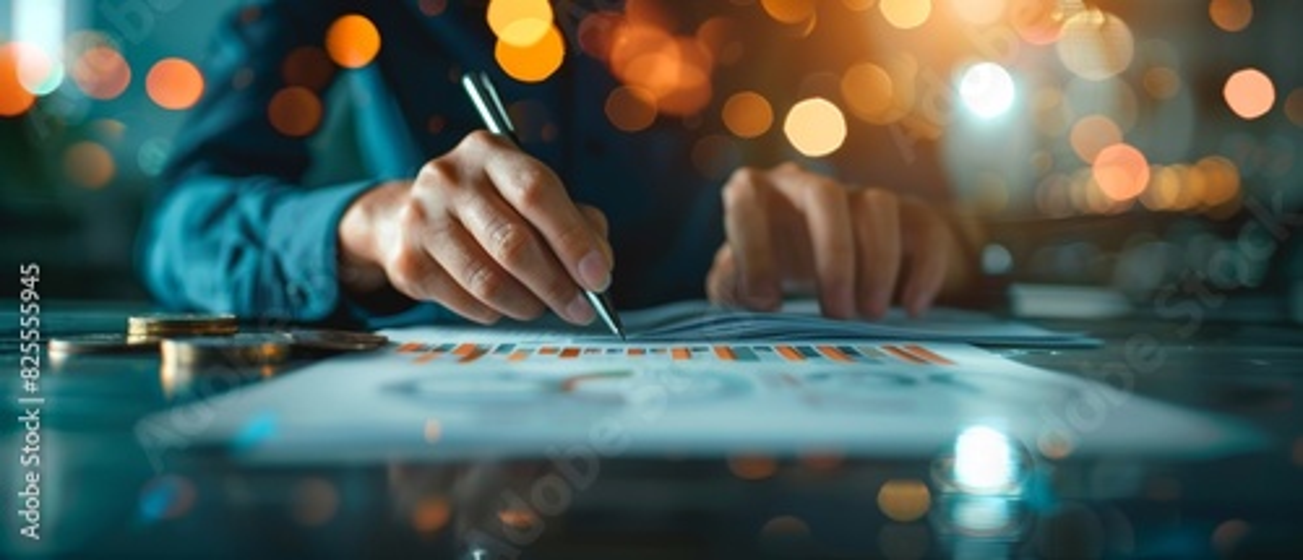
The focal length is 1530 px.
### For the white paper document @ (671,399) and the pen @ (509,131), whose distance to the camera is larger? Tell me briefly.
The pen is farther.

### What is the maximum extent of the white paper document @ (671,399)? (Unit: mm) No need to be exact. Tell me briefly.
282 millimetres.

### Measure the straight-line distance from the white paper document @ (671,399) to the pen @ (509,131). (Unit: mm) No need to be exact. Tell me briefly.
I get 244 millimetres.

